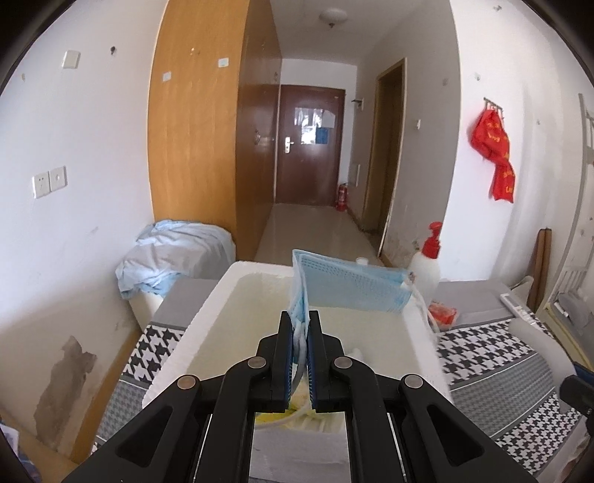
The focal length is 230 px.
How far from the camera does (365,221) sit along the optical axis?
280.3cm

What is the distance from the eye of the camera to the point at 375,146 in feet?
7.70

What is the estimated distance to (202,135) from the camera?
1064 millimetres

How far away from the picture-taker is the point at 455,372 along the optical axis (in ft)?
0.89

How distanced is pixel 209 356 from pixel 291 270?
0.11m

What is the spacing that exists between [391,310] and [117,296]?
4.256 ft

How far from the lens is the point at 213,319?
15.5 centimetres

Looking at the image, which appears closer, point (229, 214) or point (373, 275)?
point (373, 275)

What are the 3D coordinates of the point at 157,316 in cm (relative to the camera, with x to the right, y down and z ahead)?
(-26.3, 10.8, 35.9)

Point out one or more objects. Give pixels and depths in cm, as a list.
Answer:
- open white foam box (207, 315): 15.8 cm
- blue face mask (349, 284): 16.4 cm

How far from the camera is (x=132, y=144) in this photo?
0.91 metres

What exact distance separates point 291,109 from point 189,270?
3213 mm

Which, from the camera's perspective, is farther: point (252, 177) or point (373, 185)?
point (373, 185)

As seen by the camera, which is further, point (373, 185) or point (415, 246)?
point (373, 185)

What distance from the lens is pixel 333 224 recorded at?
120.21 inches

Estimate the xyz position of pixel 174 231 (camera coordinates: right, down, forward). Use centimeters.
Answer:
(-74.0, -16.3, 121.6)

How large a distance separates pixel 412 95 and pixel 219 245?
1886mm

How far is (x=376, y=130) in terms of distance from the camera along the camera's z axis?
2.25 m
